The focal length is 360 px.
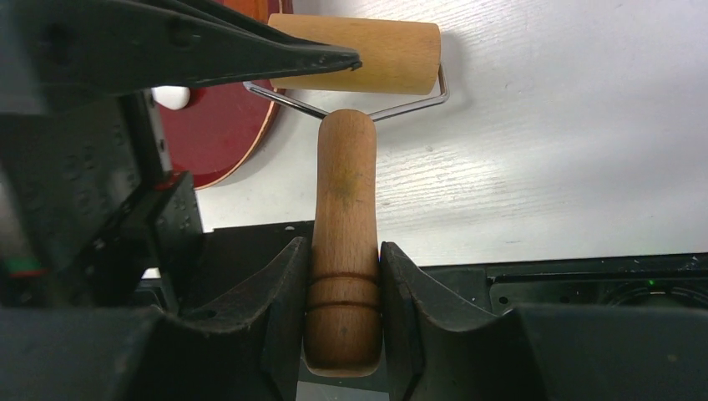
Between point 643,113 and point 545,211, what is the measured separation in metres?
0.078

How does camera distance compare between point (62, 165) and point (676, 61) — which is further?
point (676, 61)

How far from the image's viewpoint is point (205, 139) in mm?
347

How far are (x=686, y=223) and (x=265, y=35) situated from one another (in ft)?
0.833

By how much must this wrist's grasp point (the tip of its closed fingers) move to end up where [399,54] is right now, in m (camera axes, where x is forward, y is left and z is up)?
(0.042, -0.028, 0.095)

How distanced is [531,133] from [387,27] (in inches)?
4.46

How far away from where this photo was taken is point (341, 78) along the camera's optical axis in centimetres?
19.7

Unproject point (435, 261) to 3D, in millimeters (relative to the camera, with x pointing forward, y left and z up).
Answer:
(289, -67, -49)

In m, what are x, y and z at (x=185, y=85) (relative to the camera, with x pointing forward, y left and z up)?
(0.101, 0.047, 0.032)

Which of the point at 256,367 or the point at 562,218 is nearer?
the point at 256,367

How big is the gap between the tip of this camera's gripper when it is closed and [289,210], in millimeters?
195

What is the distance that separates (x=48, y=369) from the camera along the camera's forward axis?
0.030 metres

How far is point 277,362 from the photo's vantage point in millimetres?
86

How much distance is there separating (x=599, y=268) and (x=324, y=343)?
8.14 inches

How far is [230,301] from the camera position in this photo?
82mm

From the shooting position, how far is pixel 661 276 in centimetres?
21.3

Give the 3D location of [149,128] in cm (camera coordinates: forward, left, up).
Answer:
(14.8, 8.3, 3.0)

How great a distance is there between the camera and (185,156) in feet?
1.205

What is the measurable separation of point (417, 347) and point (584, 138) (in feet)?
0.671

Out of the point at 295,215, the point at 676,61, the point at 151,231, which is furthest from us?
the point at 295,215

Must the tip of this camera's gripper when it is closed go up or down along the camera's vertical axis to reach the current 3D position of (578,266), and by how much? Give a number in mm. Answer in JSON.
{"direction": "down", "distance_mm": 26}

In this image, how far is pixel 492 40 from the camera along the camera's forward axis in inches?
8.75

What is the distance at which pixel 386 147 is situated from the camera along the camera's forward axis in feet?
0.904

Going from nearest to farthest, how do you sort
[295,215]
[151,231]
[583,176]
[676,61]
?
1. [151,231]
2. [676,61]
3. [583,176]
4. [295,215]

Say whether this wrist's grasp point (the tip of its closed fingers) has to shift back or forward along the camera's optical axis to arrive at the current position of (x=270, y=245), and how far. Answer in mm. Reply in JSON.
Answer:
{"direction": "forward", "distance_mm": 35}

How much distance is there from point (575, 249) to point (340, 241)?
0.188 m

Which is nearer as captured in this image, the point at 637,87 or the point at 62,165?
the point at 62,165
